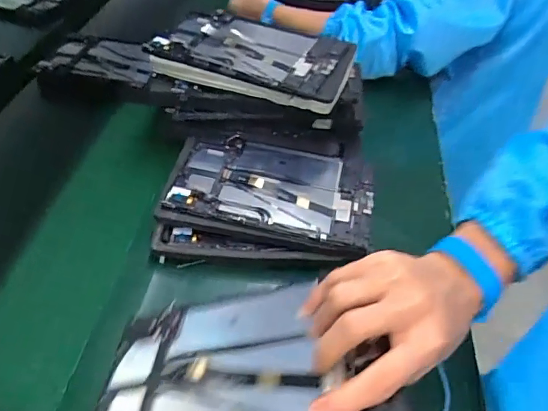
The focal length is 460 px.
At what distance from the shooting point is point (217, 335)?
37.7 centimetres

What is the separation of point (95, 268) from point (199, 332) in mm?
185

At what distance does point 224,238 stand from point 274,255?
6.2 centimetres

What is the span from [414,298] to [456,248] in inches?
3.70

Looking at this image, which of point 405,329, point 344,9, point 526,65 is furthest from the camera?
point 526,65

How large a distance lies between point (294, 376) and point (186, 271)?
0.772 feet

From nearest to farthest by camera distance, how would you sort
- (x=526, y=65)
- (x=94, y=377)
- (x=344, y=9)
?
(x=94, y=377) < (x=344, y=9) < (x=526, y=65)

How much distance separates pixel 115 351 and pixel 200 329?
100mm

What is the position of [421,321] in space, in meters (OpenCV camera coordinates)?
(0.094, 0.075, 0.293)

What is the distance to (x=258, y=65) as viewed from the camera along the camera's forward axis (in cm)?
58.6

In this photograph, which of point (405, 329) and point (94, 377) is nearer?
point (405, 329)

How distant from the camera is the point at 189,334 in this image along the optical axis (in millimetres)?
392

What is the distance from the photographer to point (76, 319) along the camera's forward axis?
1.520 ft

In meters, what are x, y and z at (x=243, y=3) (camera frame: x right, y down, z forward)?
(-0.060, -0.378, 0.881)

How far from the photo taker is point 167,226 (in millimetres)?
529

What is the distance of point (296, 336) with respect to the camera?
0.346 metres

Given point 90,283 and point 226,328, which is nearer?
point 226,328

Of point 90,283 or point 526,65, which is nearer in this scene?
point 90,283

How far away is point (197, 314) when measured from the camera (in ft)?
1.341

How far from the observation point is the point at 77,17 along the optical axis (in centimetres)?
99.7

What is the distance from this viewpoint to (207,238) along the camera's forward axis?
0.533m

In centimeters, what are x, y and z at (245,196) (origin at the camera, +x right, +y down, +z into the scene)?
(-3.5, -1.0, 55.2)

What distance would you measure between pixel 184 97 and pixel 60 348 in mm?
337
